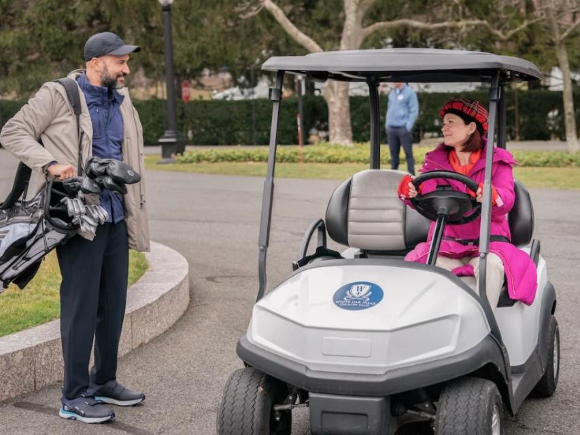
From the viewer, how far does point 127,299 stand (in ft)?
18.7

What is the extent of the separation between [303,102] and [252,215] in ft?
51.7

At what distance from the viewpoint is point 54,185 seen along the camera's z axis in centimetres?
410

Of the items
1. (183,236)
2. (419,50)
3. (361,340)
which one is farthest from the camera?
(183,236)

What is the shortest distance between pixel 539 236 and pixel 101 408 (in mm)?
6259

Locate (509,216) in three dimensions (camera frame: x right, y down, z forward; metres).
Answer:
(1.05, 0.00, 4.51)

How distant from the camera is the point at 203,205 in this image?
1178cm

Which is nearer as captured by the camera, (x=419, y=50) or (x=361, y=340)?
(x=361, y=340)

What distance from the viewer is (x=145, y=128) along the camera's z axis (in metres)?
26.5

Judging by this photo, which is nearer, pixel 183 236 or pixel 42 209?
pixel 42 209

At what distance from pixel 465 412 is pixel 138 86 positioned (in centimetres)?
2668

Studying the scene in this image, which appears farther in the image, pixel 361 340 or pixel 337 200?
pixel 337 200

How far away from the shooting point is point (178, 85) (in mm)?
28941

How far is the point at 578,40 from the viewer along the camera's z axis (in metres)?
24.5

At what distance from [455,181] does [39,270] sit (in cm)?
362

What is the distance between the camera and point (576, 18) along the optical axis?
2252cm

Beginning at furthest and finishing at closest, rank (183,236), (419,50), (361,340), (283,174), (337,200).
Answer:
1. (283,174)
2. (183,236)
3. (337,200)
4. (419,50)
5. (361,340)

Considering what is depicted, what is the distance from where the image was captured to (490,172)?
380 cm

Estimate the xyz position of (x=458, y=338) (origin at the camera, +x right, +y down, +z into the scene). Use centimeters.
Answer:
(60, 43, 337)

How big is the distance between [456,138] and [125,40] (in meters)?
23.5

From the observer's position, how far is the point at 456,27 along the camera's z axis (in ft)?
78.3

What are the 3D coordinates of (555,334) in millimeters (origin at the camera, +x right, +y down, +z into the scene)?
(1288, 566, 4584)

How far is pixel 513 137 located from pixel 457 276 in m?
23.6
